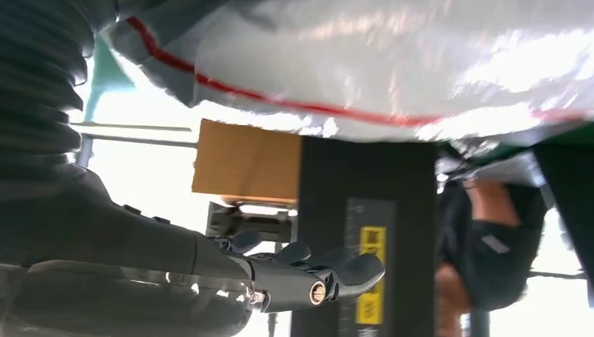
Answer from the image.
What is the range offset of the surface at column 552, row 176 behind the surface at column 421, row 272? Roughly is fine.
0.13 meters
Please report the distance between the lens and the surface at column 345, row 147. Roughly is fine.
0.33 meters
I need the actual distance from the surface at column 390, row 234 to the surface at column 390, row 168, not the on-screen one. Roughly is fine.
0.07 meters
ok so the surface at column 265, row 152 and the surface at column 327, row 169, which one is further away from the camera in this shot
The surface at column 265, row 152
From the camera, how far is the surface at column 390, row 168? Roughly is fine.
0.33 meters
